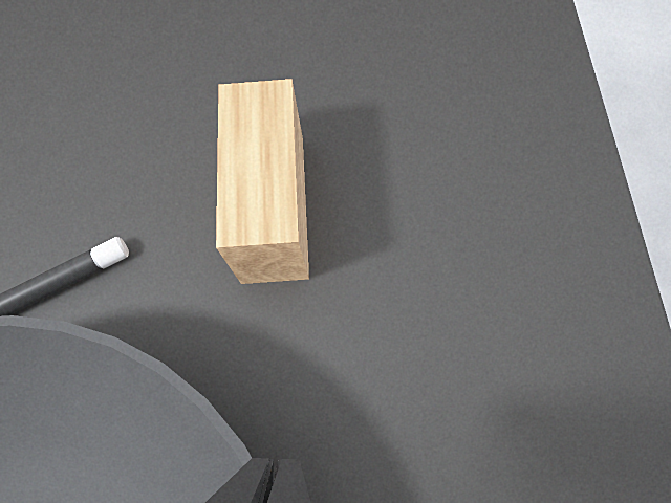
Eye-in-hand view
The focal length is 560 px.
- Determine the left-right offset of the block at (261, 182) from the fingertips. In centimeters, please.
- left by 1.1 cm
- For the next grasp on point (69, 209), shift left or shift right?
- left
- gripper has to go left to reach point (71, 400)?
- yes
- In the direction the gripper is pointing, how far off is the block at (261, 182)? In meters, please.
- ~0.070 m
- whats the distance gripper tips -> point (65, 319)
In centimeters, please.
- ~13.0 cm
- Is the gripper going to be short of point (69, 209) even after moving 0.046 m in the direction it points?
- yes
